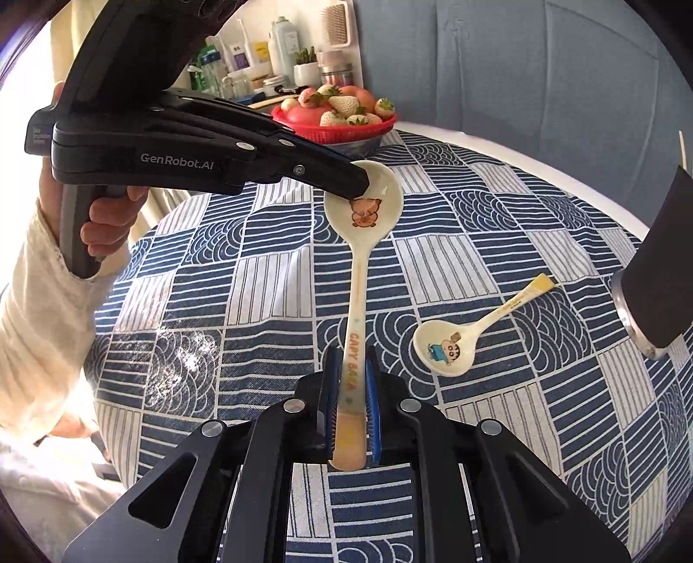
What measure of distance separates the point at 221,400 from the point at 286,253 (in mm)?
139

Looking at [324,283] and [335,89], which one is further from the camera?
[335,89]

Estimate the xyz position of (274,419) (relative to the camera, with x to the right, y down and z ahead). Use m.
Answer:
(-0.021, 0.039, 0.071)

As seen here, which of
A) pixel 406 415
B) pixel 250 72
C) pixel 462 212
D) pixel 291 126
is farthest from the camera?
pixel 250 72

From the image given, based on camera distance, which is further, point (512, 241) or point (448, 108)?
point (448, 108)

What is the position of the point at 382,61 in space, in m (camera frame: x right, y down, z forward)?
(0.076, -0.466, 0.395)

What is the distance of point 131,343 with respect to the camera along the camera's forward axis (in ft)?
0.620

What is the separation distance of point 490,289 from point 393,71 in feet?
1.594

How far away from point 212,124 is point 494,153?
1.461 ft

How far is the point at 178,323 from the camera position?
20.0 centimetres

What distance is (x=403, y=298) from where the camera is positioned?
0.197 metres

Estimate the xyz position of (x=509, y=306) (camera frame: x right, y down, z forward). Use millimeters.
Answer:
(119, 13, 167)

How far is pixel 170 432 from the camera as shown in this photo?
139mm

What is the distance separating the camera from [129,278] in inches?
9.71

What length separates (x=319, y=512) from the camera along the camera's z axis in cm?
10.8

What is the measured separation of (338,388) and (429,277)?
0.448 ft

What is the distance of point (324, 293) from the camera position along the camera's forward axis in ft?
0.676

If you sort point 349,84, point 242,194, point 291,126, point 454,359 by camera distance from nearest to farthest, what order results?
point 454,359 → point 291,126 → point 242,194 → point 349,84

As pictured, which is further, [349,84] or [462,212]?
[349,84]

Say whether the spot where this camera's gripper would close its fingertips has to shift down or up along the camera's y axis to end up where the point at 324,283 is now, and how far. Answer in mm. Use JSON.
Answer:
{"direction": "up", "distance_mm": 40}

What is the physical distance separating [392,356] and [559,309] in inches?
6.02

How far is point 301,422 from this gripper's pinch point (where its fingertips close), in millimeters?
56

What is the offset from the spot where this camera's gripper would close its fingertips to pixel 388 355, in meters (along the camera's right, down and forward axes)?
(0.027, 0.007, 0.039)

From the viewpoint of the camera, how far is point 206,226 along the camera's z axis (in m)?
0.286

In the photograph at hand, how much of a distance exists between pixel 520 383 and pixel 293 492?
0.158 metres

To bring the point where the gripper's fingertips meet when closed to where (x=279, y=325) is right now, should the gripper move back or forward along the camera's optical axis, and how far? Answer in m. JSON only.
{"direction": "forward", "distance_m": 0.060}

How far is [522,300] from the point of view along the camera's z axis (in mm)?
170
